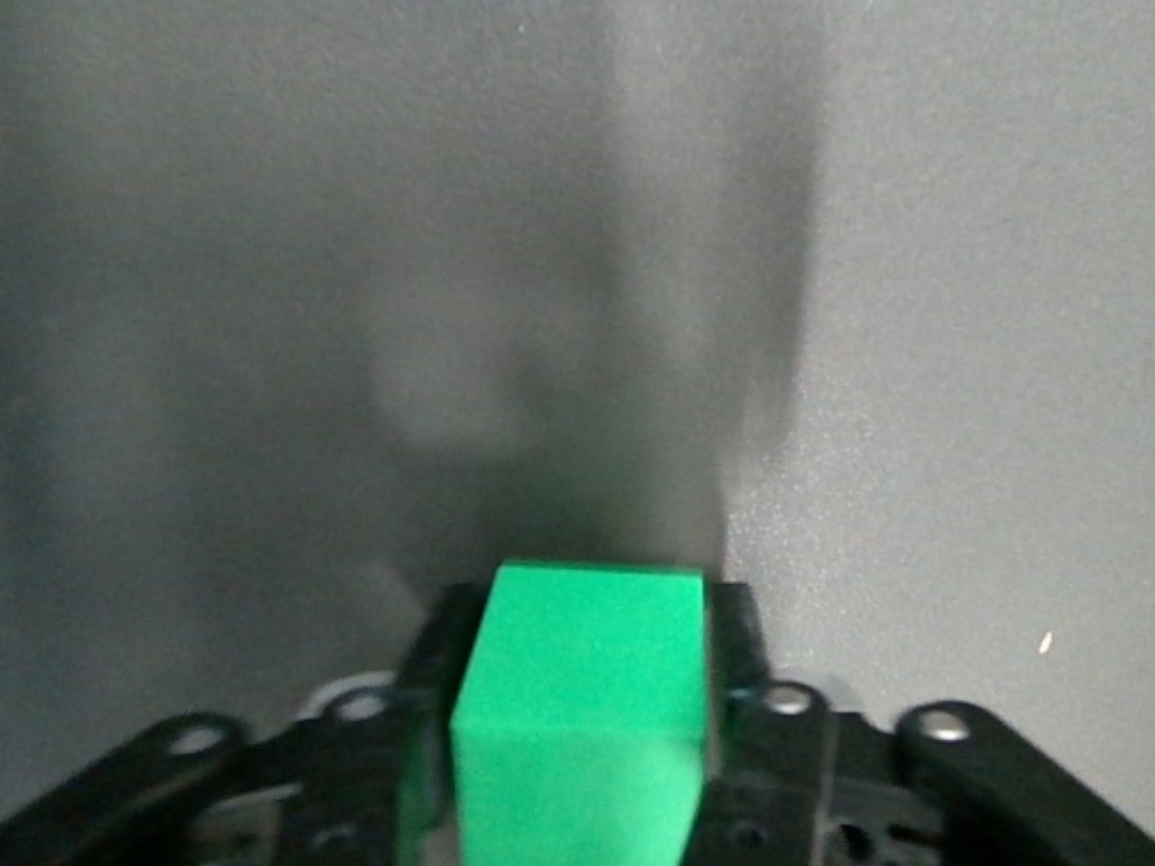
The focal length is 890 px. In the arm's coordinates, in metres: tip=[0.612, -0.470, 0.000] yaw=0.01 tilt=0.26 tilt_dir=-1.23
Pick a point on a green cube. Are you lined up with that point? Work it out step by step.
Green cube: at (579, 727)
Going straight down, the gripper lands at: (597, 652)
Error right in the picture ≈ -0.003 m
Error up in the picture ≈ 0.026 m (as if seen from straight overhead; perspective puts the point's pixel below the landing spot)
Picture right, in the arm's axes = (cos(yaw), sin(yaw)) = (cos(0.01), sin(0.01)) = (1.000, 0.010)
Picture up, in the arm's axes = (-sin(yaw), cos(yaw)) = (-0.010, 1.000)
Move = error right · picture right + error up · picture up = -0.003 · (1.000, 0.010) + 0.026 · (-0.010, 1.000) = (-0.003, 0.026) m
Target = tip + move = (0.612, -0.470) + (-0.003, 0.026) = (0.609, -0.444) m
Length of the move = √((-0.003)² + 0.026²) = 0.026 m
Lined up (within 0.02 m)? 0.026 ≥ 0.02, so no
